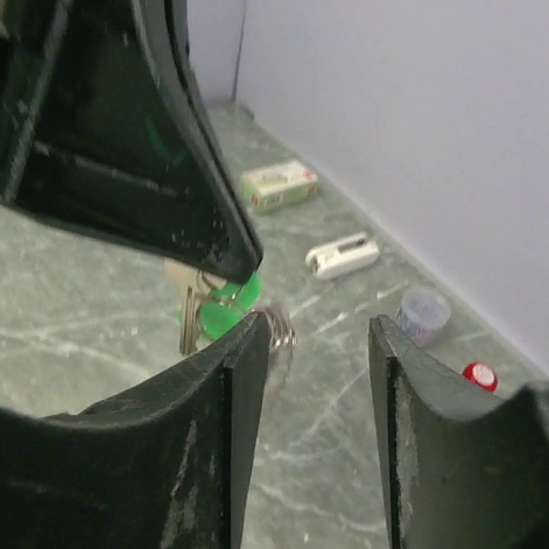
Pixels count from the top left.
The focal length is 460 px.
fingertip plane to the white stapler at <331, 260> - 11.9 inches
